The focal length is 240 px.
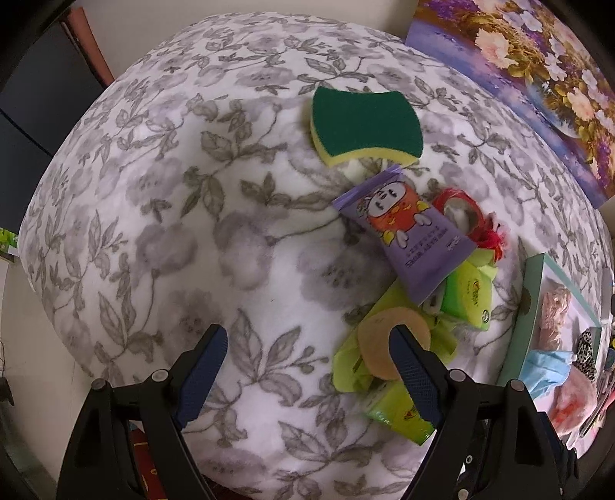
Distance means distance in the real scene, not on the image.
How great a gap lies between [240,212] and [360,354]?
146mm

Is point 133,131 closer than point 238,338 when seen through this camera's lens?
No

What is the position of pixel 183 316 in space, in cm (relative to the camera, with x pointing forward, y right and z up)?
(16.9, -9.9, -4.2)

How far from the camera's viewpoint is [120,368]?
0.511 ft

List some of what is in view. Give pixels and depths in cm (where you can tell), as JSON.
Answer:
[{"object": "round tan puff", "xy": [383, 346]}, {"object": "green-and-yellow sponge", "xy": [364, 125], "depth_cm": 17.0}, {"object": "table", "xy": [173, 231], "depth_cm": 18.2}]

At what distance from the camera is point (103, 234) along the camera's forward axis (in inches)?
7.15

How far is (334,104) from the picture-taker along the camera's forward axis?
6.64 inches

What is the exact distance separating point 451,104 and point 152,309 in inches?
16.86

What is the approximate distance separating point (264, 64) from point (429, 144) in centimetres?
24.1

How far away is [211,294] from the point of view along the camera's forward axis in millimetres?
173

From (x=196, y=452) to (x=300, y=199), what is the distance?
0.243 m

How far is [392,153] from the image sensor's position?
7.12 inches

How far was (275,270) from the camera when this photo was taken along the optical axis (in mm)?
178

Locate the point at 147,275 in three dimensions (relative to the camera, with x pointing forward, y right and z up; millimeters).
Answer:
(173, -139, -10)

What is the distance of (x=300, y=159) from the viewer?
19.8cm

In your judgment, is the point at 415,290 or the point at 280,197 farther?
the point at 280,197

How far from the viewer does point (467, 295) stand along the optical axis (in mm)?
143
